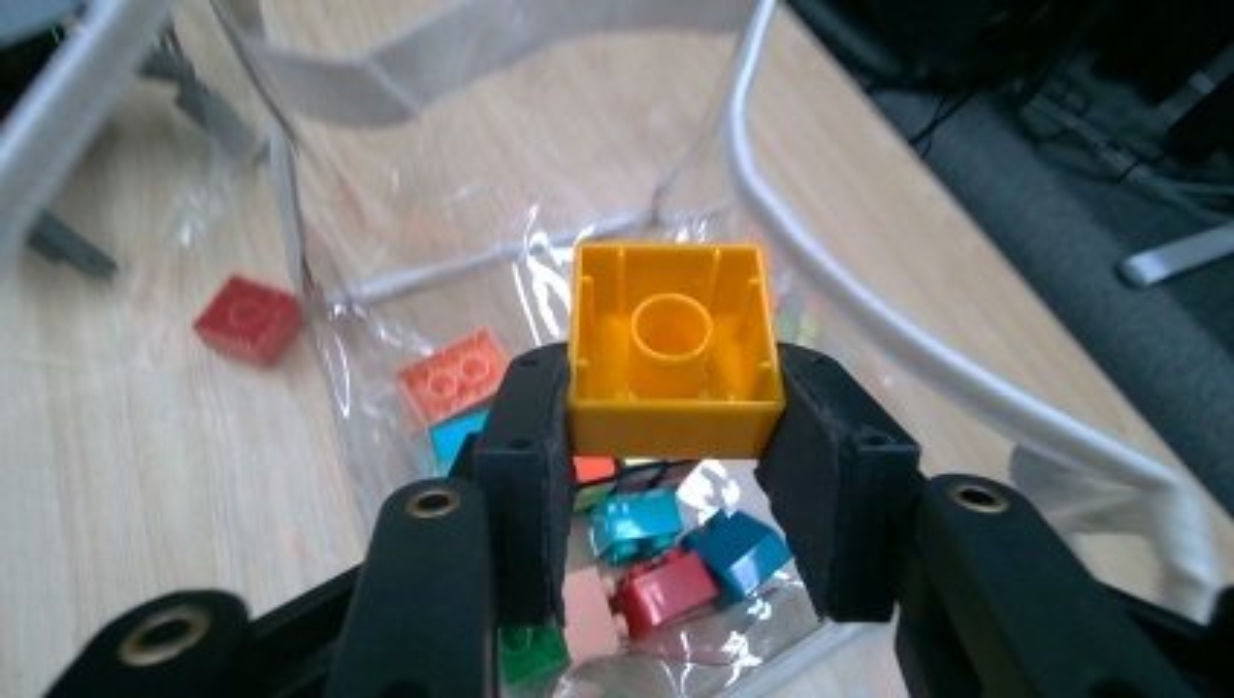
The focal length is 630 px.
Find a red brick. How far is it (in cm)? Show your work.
Location: (665, 591)
Edges: (620, 610), (706, 567)
Size in the image = sqrt((706 - 620)**2 + (610 - 567)**2) = 96 px
Real size ~ 3.8 cm
Distance from the camera = focal length * real size / size in the image = 630 * 3.8 / 96 = 24.9 cm
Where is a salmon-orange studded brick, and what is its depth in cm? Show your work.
Location: (455, 376)
Edges: (415, 401), (505, 353)
Size in the image = sqrt((505 - 415)**2 + (401 - 353)**2) = 102 px
Real size ~ 4.5 cm
Distance from the camera = focal length * real size / size in the image = 630 * 4.5 / 102 = 27.8 cm
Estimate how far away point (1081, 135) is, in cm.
163.5
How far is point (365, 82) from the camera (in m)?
0.168
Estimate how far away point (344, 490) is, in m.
0.274
